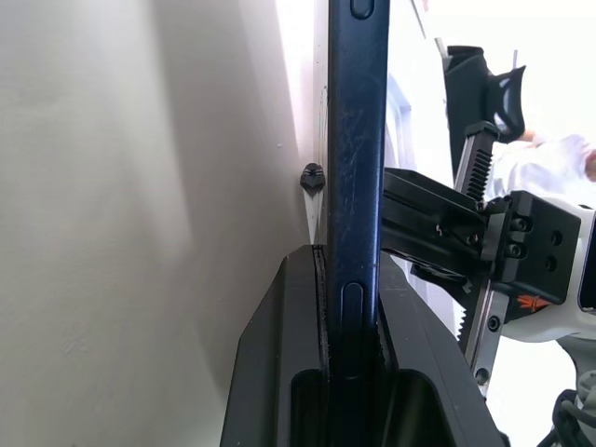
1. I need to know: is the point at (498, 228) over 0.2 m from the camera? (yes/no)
No.
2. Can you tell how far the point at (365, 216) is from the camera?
0.06 m.
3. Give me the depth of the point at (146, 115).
0.09 m.
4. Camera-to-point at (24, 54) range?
0.07 m.
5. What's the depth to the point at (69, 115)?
0.08 m.
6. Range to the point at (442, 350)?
0.06 m.
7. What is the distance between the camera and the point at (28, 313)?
0.07 m.
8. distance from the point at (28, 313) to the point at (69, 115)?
0.04 m.
